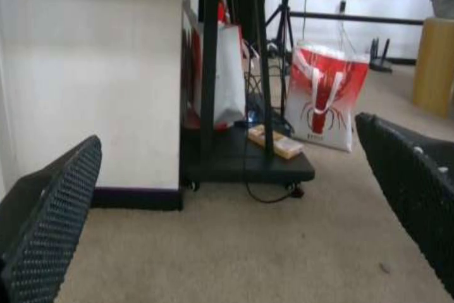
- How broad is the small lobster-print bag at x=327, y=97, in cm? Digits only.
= 26.3
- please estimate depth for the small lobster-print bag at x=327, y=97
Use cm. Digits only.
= 122.9
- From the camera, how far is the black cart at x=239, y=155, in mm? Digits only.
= 988
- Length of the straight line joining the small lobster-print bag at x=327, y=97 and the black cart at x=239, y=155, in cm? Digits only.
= 47.4
